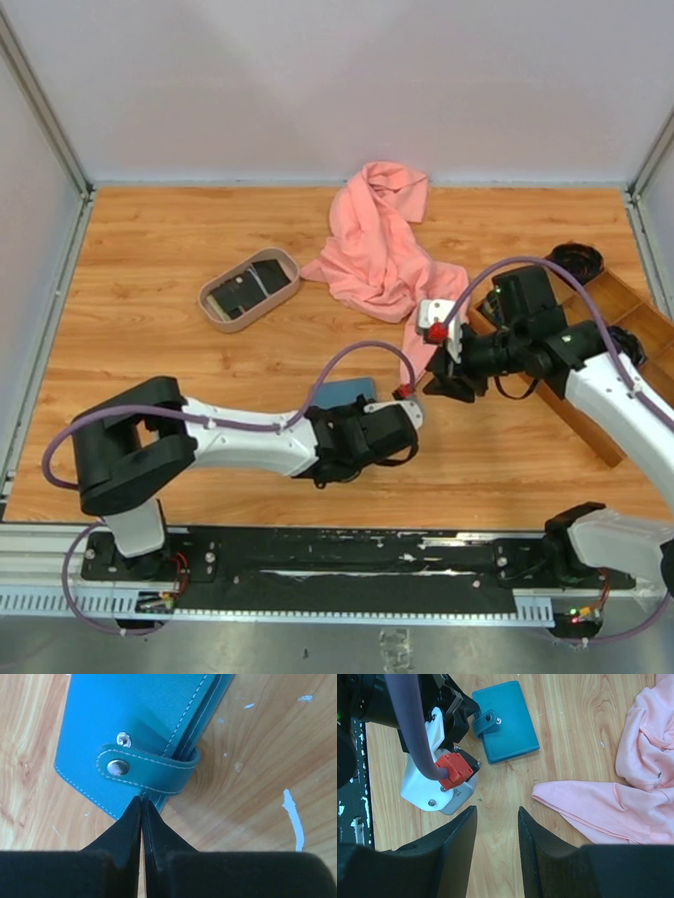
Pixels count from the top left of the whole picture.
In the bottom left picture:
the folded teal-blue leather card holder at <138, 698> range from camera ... 12.7 cm.
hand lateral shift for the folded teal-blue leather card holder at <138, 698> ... 0.3 cm left.
